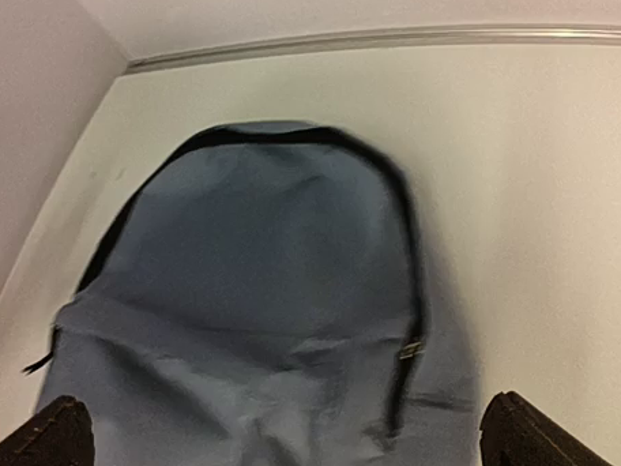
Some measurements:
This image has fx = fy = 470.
<question>Determine how far the end effector tips are from the bag seen at 244,331.
[a] 52cm [b] 24cm</question>
<answer>b</answer>
